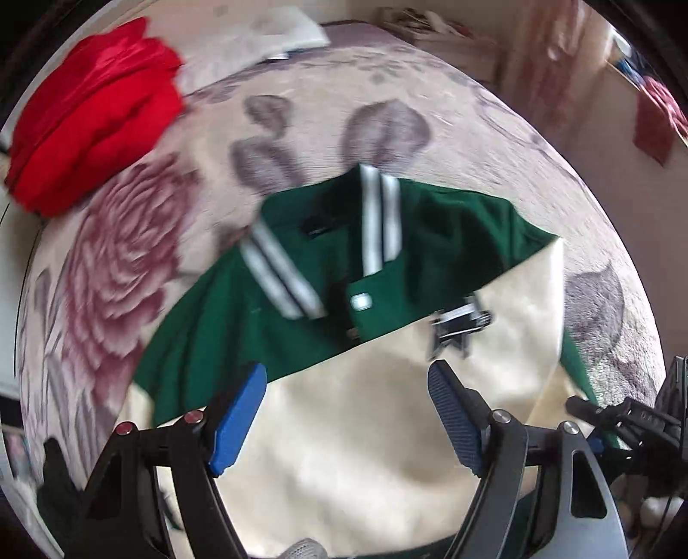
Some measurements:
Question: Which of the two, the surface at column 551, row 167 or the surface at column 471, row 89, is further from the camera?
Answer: the surface at column 471, row 89

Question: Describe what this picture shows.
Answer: A wrist or hand-held camera looks down past black gripper fingers at a green and cream jacket with a star on it, spread out on a floral bed covering, with a bundle of red fabric in the upper left.

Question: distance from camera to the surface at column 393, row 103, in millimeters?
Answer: about 349 mm

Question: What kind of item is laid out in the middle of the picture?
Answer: It is a jacket.

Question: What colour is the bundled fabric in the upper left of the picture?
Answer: The bundled fabric is red.

